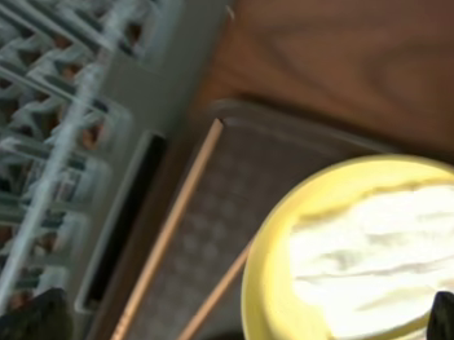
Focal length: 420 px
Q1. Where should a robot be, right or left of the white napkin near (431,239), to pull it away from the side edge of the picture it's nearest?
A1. left

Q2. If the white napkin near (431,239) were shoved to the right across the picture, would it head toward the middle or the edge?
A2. the edge

